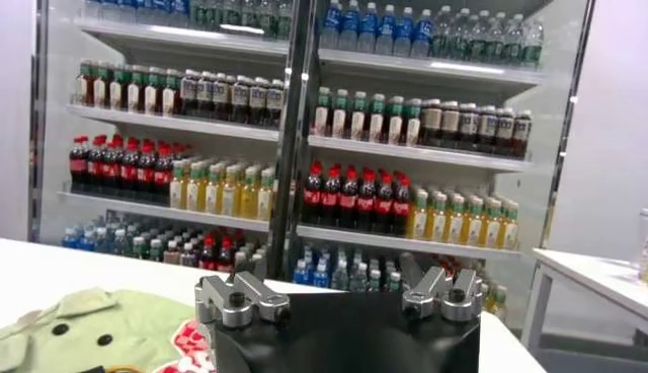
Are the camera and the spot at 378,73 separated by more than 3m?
No.
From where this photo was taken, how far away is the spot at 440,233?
The camera depth at the spot at 440,233 is 1.30m.
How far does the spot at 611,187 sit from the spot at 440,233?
The Euclidean distance from the spot at 440,233 to the spot at 611,187 measures 1.27m.
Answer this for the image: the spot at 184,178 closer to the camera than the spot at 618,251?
Yes.
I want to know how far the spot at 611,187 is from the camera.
The spot at 611,187 appears at a camera distance of 1.85m.
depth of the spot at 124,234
The image puts the spot at 124,234 at a depth of 1.38m.
